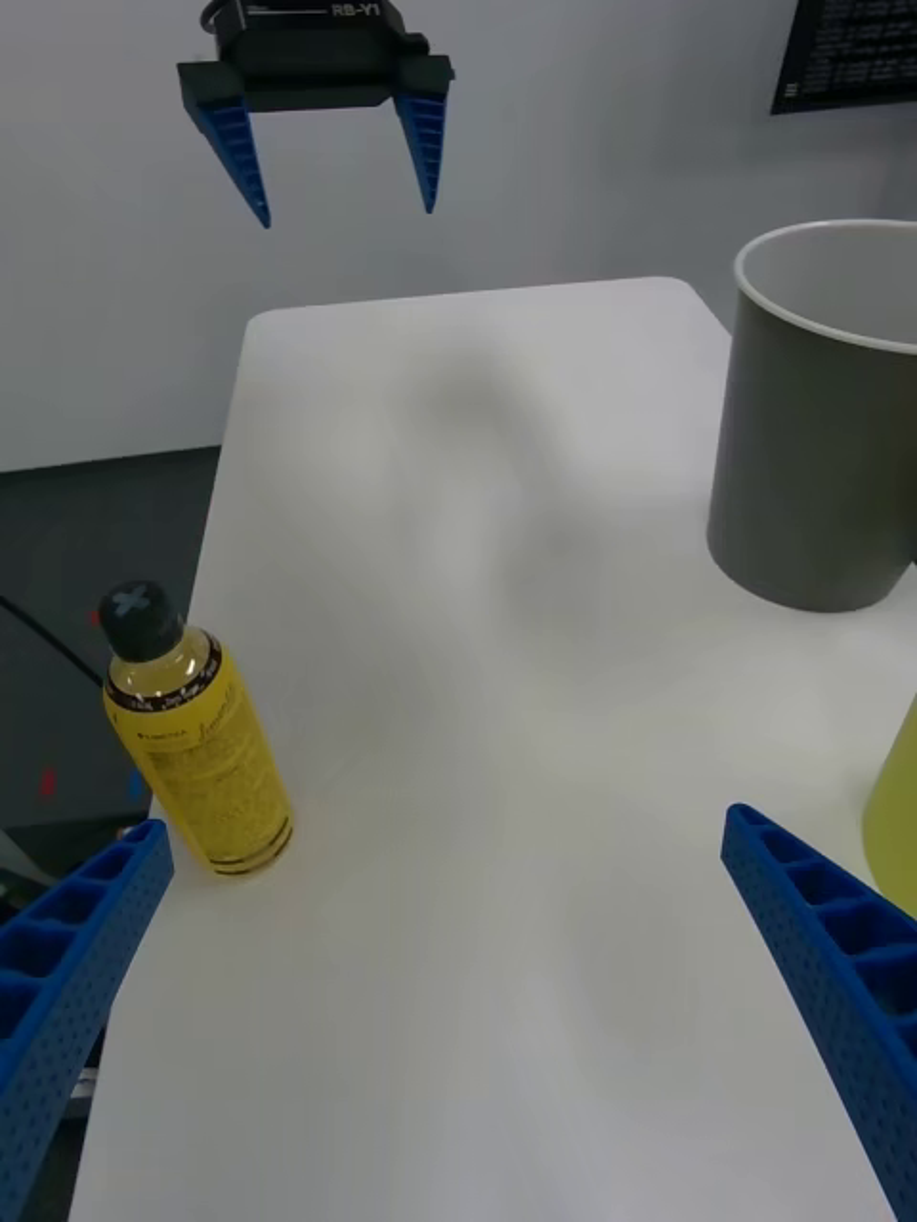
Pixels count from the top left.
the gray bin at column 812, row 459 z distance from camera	486 mm
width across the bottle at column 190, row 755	61 mm
